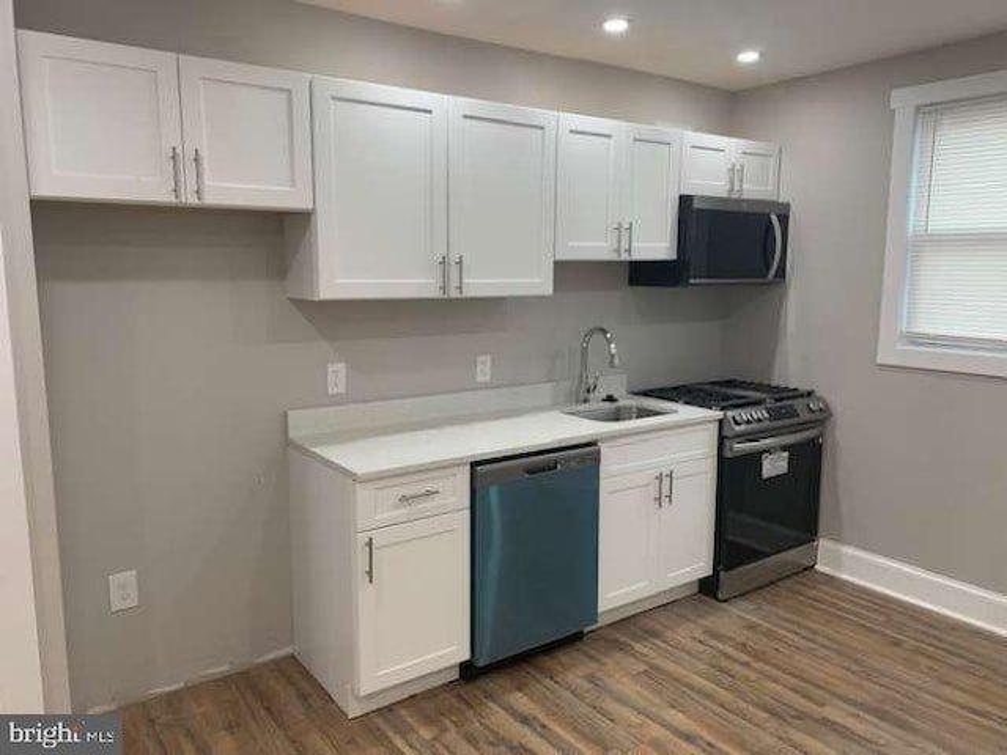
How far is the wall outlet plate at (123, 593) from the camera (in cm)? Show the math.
Edge pixels: (124, 570), (124, 610)
Actual span ≈ 14.2 cm
Apparent span = 610 - 570 = 40 px
Focal length ≈ 760 px
Distance from the camera = focal length × actual span / apparent span = 760 × 14.2 / 40 = 269.8 cm
